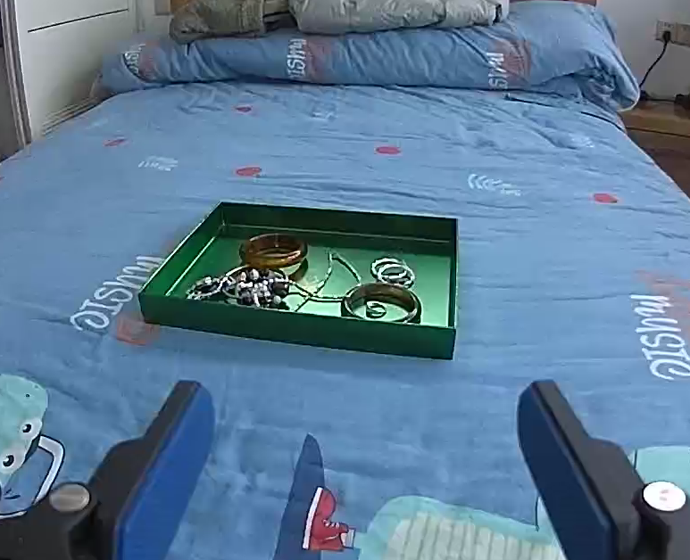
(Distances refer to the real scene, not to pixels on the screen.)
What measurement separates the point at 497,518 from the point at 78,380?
36.4 centimetres

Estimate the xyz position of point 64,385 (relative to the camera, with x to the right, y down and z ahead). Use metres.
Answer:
(-0.250, 0.098, 0.439)

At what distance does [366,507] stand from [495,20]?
1.41 m

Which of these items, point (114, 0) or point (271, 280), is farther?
point (114, 0)

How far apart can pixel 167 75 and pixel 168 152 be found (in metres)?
0.66

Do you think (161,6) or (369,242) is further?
(161,6)

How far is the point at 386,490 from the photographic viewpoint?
0.35m

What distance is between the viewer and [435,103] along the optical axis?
4.095 ft

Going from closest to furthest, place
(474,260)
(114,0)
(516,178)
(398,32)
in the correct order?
(474,260)
(516,178)
(398,32)
(114,0)

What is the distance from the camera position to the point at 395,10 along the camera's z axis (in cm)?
131.6

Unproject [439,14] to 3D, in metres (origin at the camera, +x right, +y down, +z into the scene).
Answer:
(0.248, -0.702, 1.319)

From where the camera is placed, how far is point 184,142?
1.01 m

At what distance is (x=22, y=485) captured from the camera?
348mm

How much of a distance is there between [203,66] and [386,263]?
1122mm

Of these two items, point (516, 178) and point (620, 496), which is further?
point (516, 178)

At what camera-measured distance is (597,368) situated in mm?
442

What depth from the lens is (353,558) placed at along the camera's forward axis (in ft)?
1.02

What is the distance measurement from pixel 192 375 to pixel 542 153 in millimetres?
783

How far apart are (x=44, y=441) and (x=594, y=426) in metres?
0.44

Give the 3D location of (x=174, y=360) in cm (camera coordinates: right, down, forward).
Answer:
(-15.1, 7.3, 46.8)

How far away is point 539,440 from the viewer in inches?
4.00

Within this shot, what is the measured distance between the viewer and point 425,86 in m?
1.39

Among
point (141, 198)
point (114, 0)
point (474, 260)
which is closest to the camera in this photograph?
point (474, 260)
